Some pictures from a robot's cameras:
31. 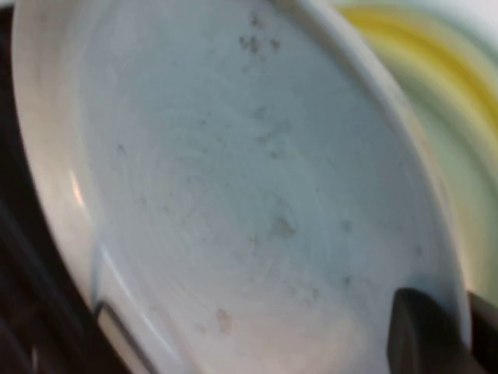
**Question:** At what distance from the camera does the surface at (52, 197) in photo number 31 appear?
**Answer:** 22.7 cm

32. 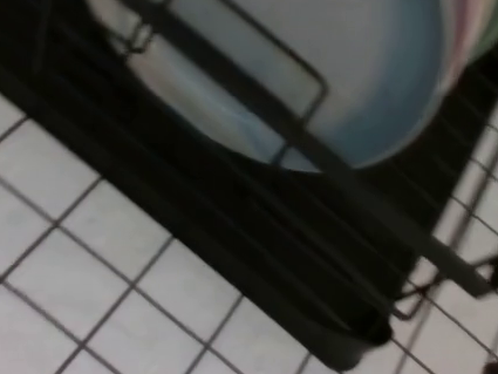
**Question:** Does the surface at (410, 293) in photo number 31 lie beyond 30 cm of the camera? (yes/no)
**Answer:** no

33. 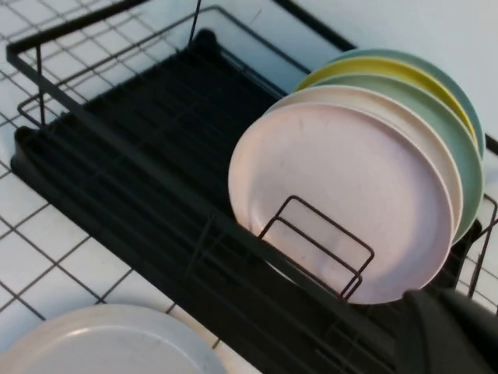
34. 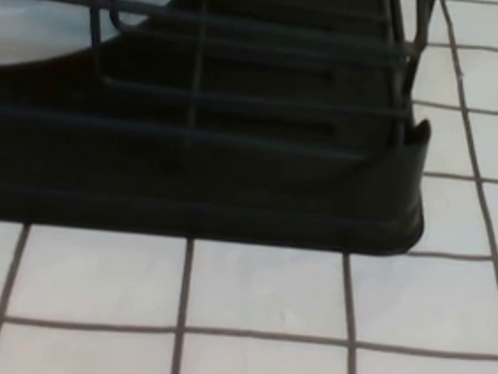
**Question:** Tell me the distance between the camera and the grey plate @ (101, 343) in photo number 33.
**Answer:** 38.1 cm

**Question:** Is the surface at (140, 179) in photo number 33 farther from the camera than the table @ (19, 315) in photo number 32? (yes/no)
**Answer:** yes

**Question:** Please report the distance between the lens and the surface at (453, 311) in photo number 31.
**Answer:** 10.4 cm

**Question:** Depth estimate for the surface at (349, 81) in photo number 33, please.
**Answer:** 38.2 cm

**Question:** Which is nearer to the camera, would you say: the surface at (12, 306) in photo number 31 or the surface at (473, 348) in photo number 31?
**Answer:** the surface at (473, 348) in photo number 31

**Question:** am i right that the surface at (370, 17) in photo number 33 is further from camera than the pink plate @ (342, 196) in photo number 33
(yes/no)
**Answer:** yes

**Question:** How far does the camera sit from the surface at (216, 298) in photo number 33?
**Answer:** 42.2 cm

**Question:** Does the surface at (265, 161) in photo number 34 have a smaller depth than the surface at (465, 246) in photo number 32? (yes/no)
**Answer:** yes

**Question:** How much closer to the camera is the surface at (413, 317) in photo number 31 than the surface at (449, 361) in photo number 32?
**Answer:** 35.8 cm

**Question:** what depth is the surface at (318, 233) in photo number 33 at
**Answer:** 40.4 cm

